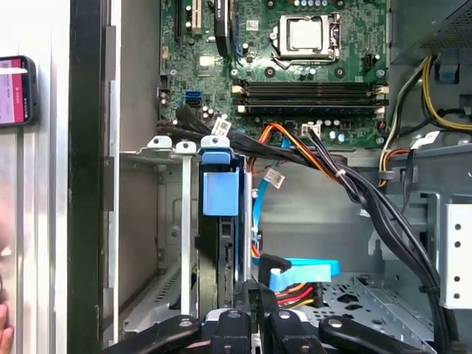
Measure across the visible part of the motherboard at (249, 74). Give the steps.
Physical size ~ 24.4 cm
Edges: (161, 74), (386, 74)
Size in the image = 386 - 161 = 225 px
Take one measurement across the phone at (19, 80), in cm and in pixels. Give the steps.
Physical size ~ 7.9 cm
Edges: (19, 55), (19, 125)
Size in the image = 125 - 55 = 70 px
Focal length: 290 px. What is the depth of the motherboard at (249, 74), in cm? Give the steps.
Depth = focal length * physical size / size in the image = 290 * 24.4 / 225 = 31.4 cm
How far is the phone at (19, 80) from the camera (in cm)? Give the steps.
Depth = focal length * physical size / size in the image = 290 * 7.9 / 70 = 32.7 cm
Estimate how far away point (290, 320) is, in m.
0.108
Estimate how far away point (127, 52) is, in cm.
23.1
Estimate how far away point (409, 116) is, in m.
0.318
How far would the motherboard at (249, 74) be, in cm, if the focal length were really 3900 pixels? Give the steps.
Depth = focal length * physical size / size in the image = 3900 * 24.4 / 225 = 422.9 cm
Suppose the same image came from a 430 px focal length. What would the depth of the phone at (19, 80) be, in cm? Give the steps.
Depth = focal length * physical size / size in the image = 430 * 7.9 / 70 = 48.5 cm
